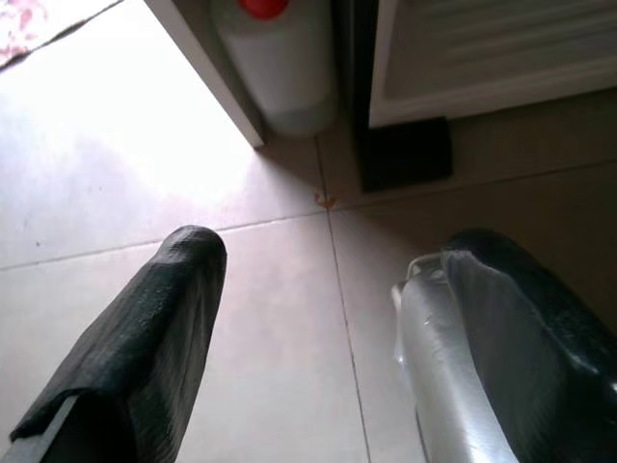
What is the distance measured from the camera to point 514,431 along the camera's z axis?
0.230 ft

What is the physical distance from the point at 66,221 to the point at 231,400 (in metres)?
0.35

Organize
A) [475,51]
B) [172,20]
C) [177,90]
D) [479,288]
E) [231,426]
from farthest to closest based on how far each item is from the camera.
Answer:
[177,90] → [231,426] → [475,51] → [172,20] → [479,288]

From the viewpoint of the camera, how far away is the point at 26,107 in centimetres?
59.4

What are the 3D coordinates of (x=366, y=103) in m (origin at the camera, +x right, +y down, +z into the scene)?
(0.058, -0.134, 0.410)

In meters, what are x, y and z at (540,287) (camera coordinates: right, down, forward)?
(0.039, 0.010, 0.067)

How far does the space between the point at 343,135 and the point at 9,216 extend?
50.1 cm

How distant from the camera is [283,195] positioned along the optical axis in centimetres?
52.2

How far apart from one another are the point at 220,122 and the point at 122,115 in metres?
0.15

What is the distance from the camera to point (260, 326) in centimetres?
50.0

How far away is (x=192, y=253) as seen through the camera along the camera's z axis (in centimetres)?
8.1

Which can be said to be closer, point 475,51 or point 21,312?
point 475,51

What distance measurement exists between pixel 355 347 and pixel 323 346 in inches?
1.54

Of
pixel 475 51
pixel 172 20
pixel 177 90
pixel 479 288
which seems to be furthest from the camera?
pixel 177 90

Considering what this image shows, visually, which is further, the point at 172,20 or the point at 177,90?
the point at 177,90

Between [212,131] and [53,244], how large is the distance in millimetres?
280

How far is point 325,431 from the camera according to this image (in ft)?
1.54

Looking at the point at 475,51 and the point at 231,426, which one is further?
the point at 231,426

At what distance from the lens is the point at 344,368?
47.9 centimetres

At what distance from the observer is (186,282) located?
0.234 ft

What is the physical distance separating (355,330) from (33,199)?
0.50 metres

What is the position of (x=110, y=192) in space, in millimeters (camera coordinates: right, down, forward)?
(-287, -56, 557)

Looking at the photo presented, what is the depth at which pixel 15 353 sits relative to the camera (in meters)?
0.54
